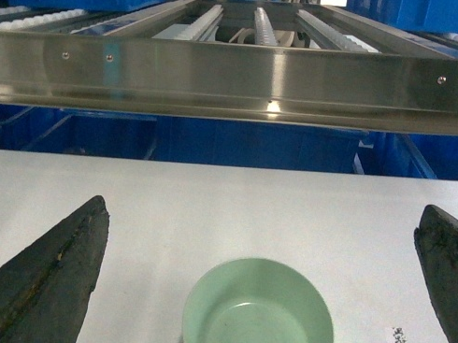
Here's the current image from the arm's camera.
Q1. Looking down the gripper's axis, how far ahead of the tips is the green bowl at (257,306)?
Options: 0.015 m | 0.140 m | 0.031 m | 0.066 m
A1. 0.140 m

